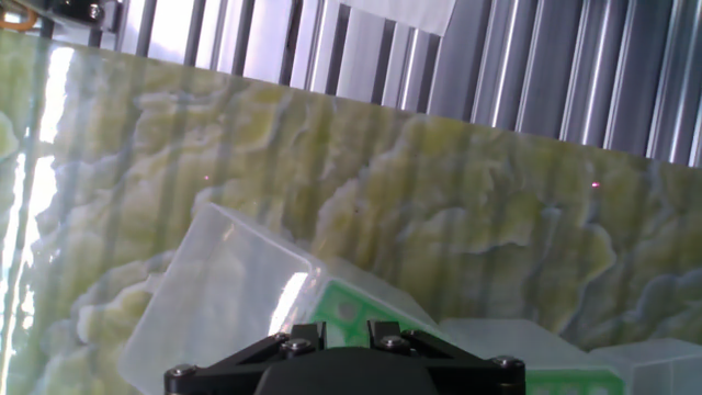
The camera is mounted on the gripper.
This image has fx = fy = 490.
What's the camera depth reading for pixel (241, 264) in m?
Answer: 0.420 meters.
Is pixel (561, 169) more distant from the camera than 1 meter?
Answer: No.
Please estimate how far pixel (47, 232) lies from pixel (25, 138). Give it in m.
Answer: 0.079 meters.
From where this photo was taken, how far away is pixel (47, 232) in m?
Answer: 0.413 meters.
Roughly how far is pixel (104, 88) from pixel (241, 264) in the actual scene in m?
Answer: 0.185 meters.
